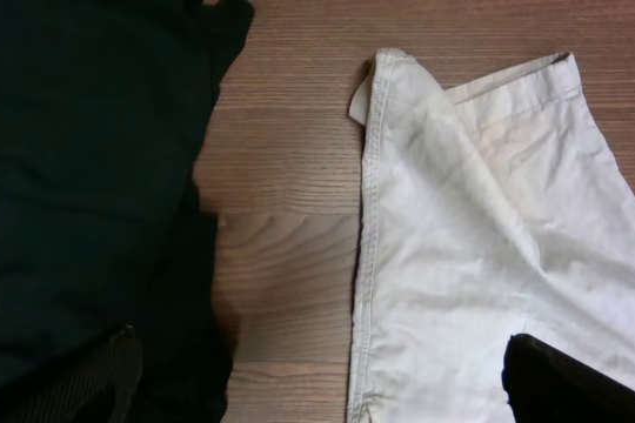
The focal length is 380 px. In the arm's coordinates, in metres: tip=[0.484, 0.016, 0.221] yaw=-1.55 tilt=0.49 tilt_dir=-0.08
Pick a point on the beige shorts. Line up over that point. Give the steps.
Beige shorts: pixel (513, 248)
Spot straight below the gripper: (308, 260)
Offset right in the picture ≈ 0.177 m
Offset up in the picture ≈ 0.011 m
Picture right, in the arm's axes = (cos(yaw), sin(yaw)) = (cos(-1.55), sin(-1.55)) = (0.021, -1.000)
Picture up, in the arm's axes = (-sin(yaw), cos(yaw)) = (1.000, 0.021)
Move = offset right * picture right + offset up * picture up = 0.177 * (0.021, -1.000) + 0.011 * (1.000, 0.021) = (0.015, -0.177) m
Goal = tip + move = (0.484, 0.016) + (0.015, -0.177) = (0.499, -0.161) m
Distance to move = sqrt(0.015^2 + (-0.177)^2) = 0.178 m
Already lined up (within 0.02 m)? 0.178 >= 0.02, so no
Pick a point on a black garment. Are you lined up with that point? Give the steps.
Black garment: pixel (84, 76)
Spot straight below the gripper: (308, 260)
Offset right in the picture ≈ -0.172 m
Offset up in the picture ≈ 0.140 m
Picture right, in the arm's axes = (cos(yaw), sin(yaw)) = (cos(-1.55), sin(-1.55)) = (0.021, -1.000)
Picture up, in the arm's axes = (-sin(yaw), cos(yaw)) = (1.000, 0.021)
Move = offset right * picture right + offset up * picture up = -0.172 * (0.021, -1.000) + 0.140 * (1.000, 0.021) = (0.136, 0.175) m
Goal = tip + move = (0.484, 0.016) + (0.136, 0.175) = (0.620, 0.191) m
Distance to move = sqrt(0.136^2 + 0.175^2) = 0.222 m
Lined up (within 0.02 m)? 0.222 >= 0.02, so no
